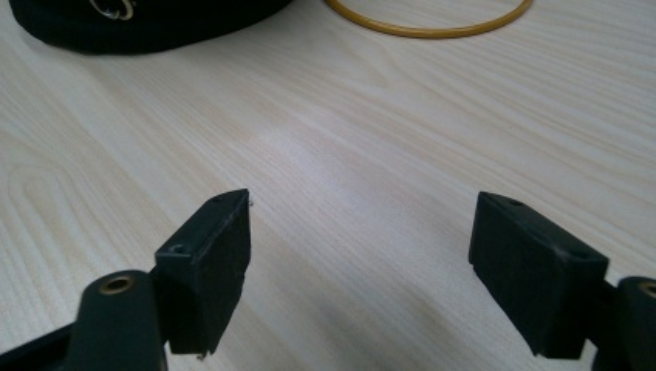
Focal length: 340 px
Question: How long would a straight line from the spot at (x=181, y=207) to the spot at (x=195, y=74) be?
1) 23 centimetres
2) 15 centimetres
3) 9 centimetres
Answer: 3

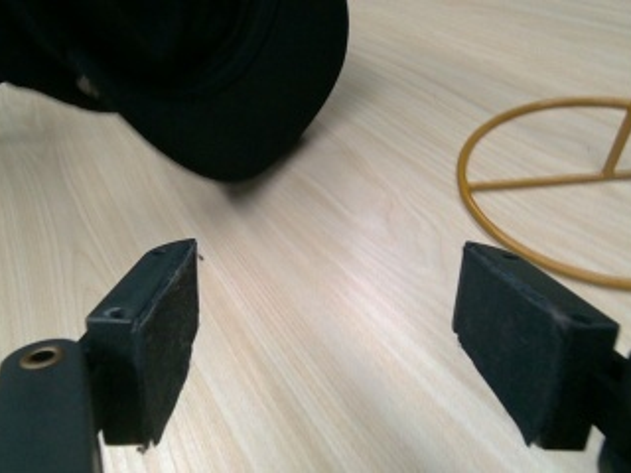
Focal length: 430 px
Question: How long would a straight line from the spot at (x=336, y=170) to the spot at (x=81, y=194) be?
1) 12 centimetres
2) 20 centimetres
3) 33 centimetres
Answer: 2

